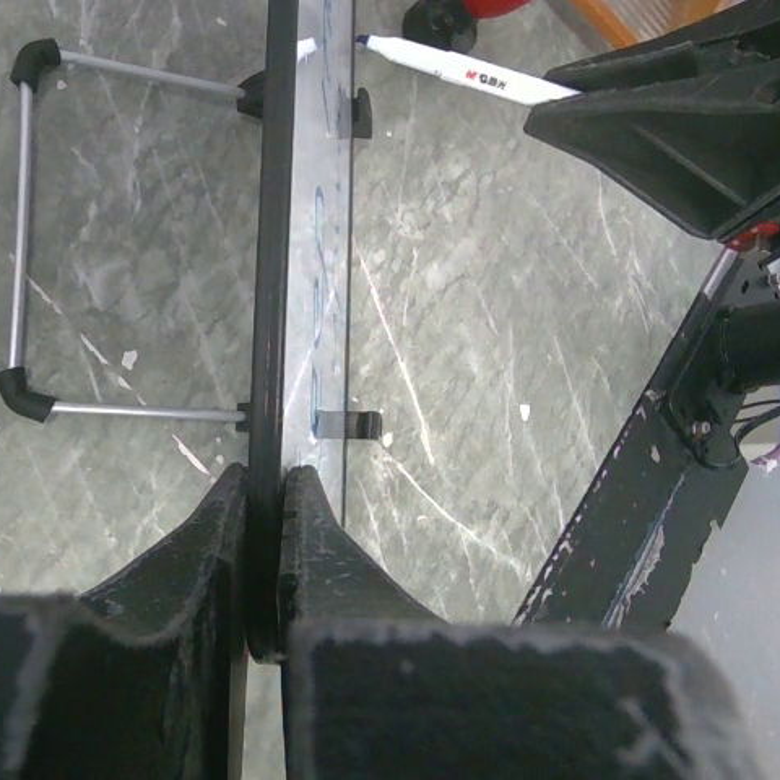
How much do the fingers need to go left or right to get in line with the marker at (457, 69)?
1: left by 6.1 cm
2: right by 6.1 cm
2
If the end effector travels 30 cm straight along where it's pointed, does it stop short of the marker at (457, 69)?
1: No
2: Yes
1
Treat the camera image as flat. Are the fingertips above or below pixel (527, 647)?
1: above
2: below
1
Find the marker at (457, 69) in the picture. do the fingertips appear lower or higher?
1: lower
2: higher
1
